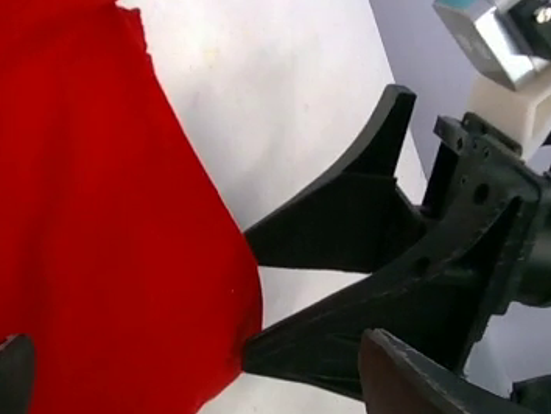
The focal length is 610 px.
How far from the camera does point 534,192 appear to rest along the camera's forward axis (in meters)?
0.204

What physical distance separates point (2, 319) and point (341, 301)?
119 mm

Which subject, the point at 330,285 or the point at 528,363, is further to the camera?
the point at 528,363

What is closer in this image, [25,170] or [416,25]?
[25,170]

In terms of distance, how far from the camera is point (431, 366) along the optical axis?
0.386 feet

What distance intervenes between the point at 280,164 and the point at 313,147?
0.191 ft

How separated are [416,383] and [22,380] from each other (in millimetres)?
85

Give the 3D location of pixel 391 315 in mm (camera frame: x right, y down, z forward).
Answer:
(43, 40, 228)

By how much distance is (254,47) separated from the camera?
40.5 centimetres

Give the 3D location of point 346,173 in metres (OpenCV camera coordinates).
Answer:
(0.035, -0.016, 0.310)

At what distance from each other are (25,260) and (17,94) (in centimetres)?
5.7

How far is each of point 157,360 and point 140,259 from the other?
40mm

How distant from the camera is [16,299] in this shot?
186mm

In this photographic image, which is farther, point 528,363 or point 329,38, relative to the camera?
point 528,363

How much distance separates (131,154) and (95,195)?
28mm

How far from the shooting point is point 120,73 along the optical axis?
0.818ft

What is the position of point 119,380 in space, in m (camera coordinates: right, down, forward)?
(-0.057, 0.063, 0.213)

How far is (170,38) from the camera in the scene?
321 mm

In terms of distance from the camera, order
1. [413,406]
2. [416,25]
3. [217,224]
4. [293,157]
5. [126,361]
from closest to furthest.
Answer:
[413,406]
[126,361]
[217,224]
[293,157]
[416,25]

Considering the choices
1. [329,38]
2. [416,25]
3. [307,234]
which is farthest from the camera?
[416,25]

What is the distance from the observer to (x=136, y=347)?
8.77 inches

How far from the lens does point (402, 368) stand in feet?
0.381

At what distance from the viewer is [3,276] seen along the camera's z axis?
18.3 cm
